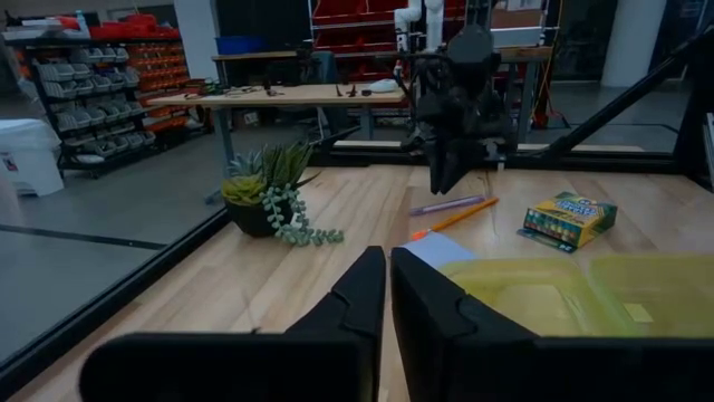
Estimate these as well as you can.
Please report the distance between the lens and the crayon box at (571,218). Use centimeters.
44.7 centimeters

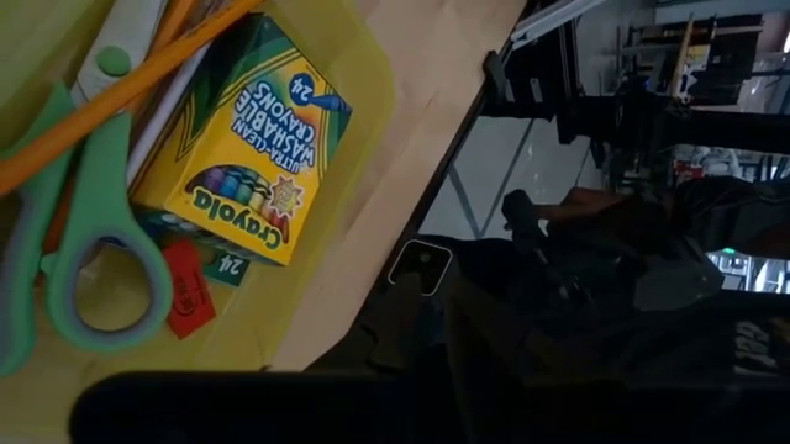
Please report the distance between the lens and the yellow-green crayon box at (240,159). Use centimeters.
17.7 centimeters

